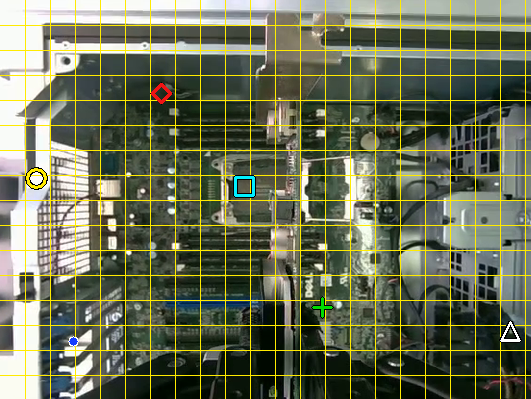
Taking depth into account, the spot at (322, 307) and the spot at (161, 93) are two hundred sixty-nine millimetres apart.
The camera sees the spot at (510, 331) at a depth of three hundred three millimetres.
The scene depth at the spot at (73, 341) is two hundred seventy-four millimetres.
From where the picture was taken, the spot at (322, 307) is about three hundred eighty-eight millimetres away.
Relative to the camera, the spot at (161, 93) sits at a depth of three hundred fifty-five millimetres.
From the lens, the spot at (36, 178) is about two hundred forty-seven millimetres away.
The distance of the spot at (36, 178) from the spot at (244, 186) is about one hundred ninety-one millimetres.
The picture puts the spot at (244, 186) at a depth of three hundred eighty-five millimetres.
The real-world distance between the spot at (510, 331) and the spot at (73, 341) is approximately three hundred fifty-two millimetres.
